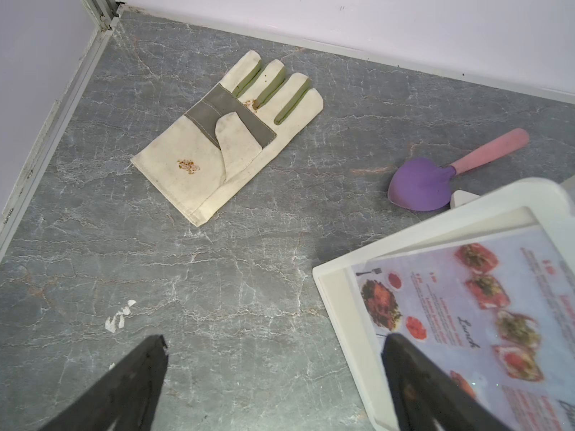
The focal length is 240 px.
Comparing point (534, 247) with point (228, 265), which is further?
point (228, 265)

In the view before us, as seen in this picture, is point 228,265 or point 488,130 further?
point 488,130

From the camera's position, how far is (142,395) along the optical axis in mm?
78

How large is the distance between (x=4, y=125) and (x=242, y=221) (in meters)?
0.327

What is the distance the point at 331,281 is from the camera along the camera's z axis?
27.5cm

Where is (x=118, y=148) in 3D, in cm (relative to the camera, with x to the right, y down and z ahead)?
(-23.2, -8.6, 31.3)

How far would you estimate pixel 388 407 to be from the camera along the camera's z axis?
0.807 ft

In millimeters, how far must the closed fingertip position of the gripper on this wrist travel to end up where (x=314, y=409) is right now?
224

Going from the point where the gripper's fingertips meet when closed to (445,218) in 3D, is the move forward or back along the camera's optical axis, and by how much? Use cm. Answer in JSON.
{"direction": "forward", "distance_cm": 4.8}

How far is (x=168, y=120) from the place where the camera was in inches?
13.10

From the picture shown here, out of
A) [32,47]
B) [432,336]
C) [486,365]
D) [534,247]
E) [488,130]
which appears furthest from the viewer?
[488,130]

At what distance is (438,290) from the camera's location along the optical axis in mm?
162

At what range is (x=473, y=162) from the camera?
357 mm

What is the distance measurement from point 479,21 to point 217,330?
1.754ft

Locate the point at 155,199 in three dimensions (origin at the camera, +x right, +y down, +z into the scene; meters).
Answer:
(-0.172, -0.019, 0.301)

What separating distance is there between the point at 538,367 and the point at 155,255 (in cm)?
32.3

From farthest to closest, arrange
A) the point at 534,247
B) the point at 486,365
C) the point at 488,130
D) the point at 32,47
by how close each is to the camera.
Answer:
the point at 488,130, the point at 32,47, the point at 486,365, the point at 534,247

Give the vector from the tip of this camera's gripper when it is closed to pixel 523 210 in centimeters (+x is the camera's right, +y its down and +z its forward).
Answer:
(11.1, -5.1, 2.0)

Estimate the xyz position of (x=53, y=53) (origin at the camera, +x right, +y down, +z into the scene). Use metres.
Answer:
(-0.346, -0.225, 0.328)

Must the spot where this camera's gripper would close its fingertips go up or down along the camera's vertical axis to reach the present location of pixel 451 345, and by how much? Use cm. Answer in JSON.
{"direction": "down", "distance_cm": 2.8}

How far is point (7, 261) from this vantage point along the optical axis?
0.260 m

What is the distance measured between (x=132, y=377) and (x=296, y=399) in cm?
24.4

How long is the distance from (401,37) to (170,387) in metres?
0.557

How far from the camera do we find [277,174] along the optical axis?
1.089ft

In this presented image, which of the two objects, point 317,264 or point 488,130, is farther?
point 488,130

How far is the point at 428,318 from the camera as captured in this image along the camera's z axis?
0.174 meters

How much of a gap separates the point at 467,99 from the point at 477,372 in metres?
0.406
